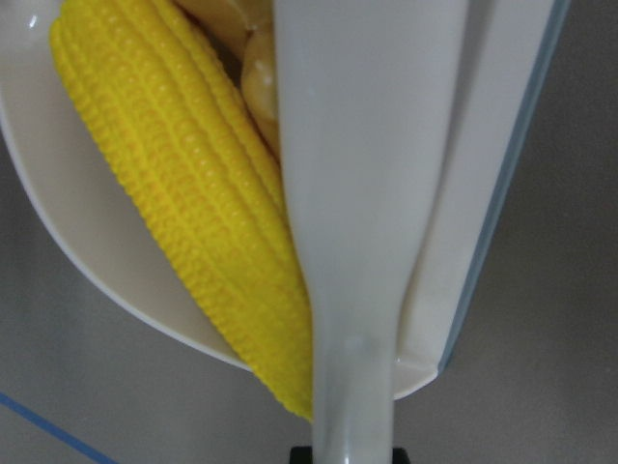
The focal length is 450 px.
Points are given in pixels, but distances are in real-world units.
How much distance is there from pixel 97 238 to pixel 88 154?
33 mm

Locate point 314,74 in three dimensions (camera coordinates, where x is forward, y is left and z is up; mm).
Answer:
(127, -1, 44)

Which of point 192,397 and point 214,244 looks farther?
point 192,397

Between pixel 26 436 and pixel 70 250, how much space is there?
0.26 meters

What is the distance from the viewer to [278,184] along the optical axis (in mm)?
149

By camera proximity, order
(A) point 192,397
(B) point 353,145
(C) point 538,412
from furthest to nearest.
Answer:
(A) point 192,397 → (C) point 538,412 → (B) point 353,145

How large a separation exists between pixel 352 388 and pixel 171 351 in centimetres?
14.4

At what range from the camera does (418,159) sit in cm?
13.4

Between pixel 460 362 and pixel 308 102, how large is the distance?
12.2 centimetres

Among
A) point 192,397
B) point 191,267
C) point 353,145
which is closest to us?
point 353,145

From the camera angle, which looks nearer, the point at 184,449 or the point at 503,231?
the point at 503,231

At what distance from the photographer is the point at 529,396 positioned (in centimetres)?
17.5

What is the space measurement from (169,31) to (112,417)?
0.25 meters

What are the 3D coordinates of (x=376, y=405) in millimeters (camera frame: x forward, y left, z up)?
(140, -21, -55)

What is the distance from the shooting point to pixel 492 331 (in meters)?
0.17

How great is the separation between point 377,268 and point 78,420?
0.881ft

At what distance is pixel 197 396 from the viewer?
25.0cm

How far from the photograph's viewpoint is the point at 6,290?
0.30 m

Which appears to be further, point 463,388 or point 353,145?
point 463,388

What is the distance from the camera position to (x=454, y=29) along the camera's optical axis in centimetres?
13.1

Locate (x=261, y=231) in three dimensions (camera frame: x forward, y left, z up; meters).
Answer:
(0.144, 0.016, 0.000)

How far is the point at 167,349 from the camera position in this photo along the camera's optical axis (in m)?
0.25

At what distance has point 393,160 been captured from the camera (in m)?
0.13
